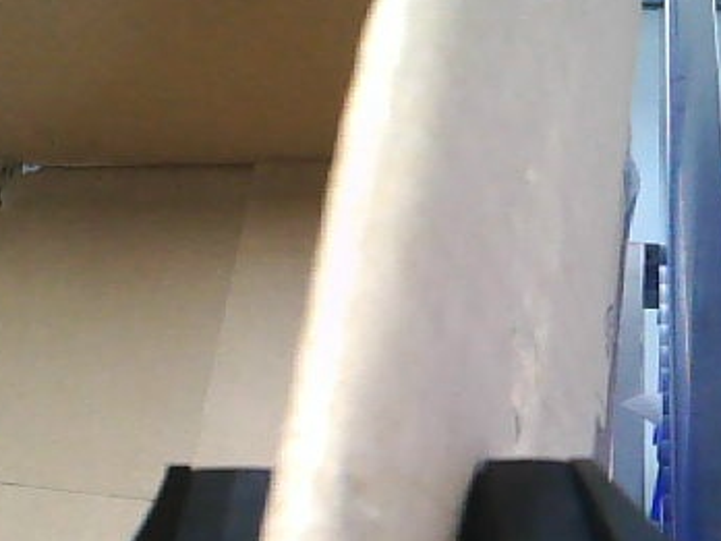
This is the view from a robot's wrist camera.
Given the point at (502, 515) and the point at (678, 148), the farther one from the lens is the point at (678, 148).
For the point at (380, 166) versus the point at (164, 164), the deeper object is the point at (164, 164).
The picture puts the point at (434, 237) at a depth of 3.6 in.
